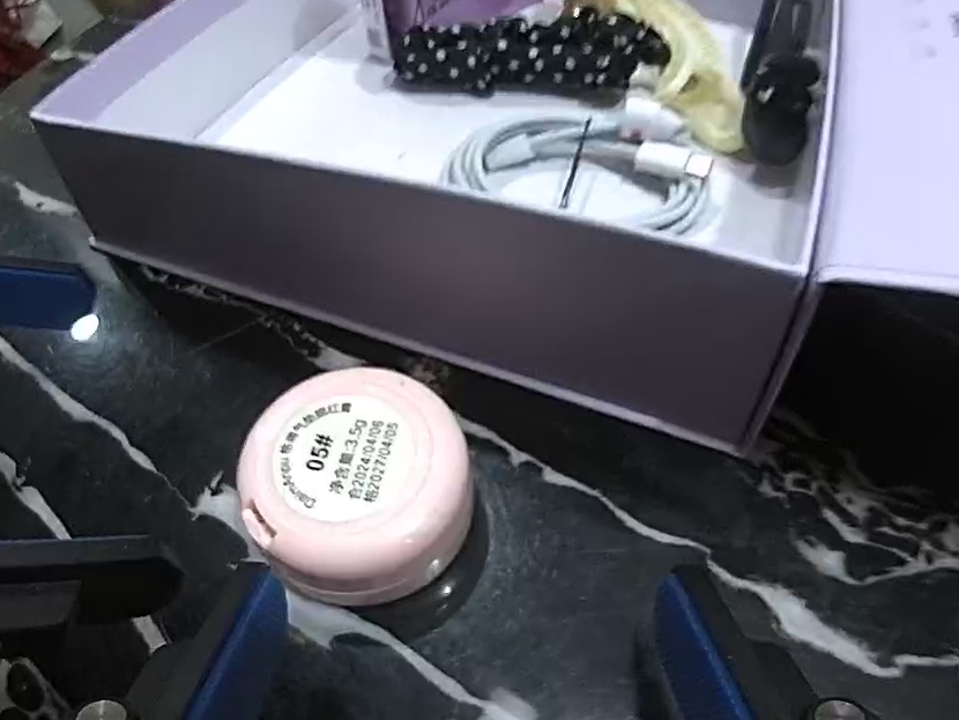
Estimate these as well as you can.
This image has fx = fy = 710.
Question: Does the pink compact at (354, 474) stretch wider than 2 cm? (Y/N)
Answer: Y

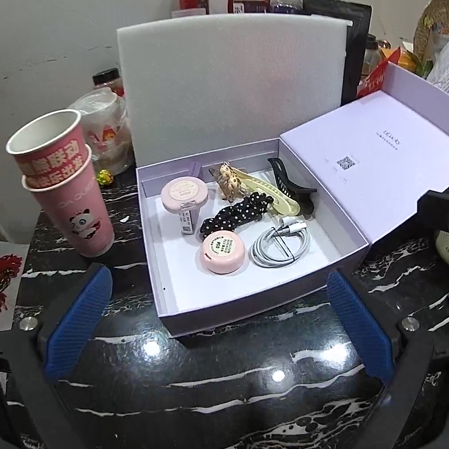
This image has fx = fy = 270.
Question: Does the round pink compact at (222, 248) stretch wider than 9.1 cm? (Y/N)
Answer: N

